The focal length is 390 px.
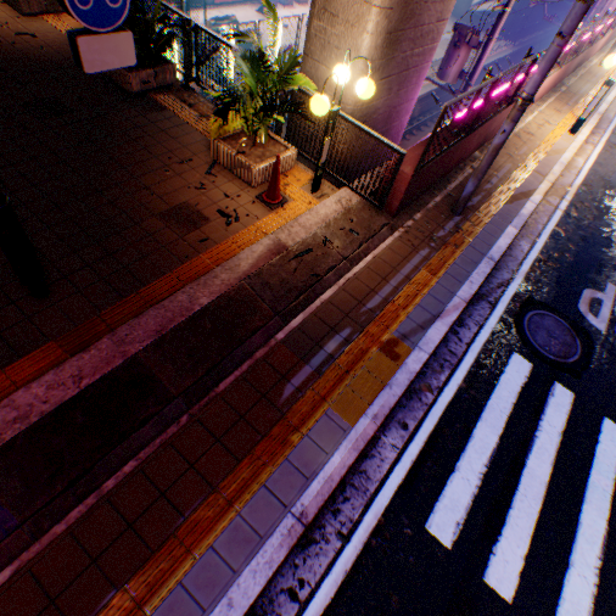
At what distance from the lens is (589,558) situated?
4.51 meters

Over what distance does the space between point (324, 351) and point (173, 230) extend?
111 inches

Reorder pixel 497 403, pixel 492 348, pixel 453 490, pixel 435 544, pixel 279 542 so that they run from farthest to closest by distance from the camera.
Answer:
pixel 492 348
pixel 497 403
pixel 453 490
pixel 435 544
pixel 279 542

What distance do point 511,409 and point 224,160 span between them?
6.02 m

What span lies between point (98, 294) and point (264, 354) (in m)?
2.16

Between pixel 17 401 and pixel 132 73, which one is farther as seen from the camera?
pixel 132 73

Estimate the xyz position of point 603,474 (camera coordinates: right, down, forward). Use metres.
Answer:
(4.02, 2.25, 5.15)

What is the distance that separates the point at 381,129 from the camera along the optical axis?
8.27m

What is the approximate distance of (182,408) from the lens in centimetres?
449

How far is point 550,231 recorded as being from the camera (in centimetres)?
834

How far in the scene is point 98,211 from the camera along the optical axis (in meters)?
5.73

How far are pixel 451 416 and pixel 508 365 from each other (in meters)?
1.48

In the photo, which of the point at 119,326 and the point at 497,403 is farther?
the point at 497,403

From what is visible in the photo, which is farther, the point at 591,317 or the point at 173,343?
the point at 591,317

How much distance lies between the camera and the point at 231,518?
157 inches

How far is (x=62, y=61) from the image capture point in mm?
7833

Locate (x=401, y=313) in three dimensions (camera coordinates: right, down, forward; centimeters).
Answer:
(143, 7, 587)

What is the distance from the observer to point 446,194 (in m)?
8.04

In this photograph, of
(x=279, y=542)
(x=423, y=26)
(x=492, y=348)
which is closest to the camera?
(x=279, y=542)

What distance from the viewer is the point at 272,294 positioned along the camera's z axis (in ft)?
18.0

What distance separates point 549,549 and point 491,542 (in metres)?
0.74

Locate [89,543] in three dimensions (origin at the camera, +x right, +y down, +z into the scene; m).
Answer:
(-1.91, 2.07, 3.70)

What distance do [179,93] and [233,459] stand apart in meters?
7.29
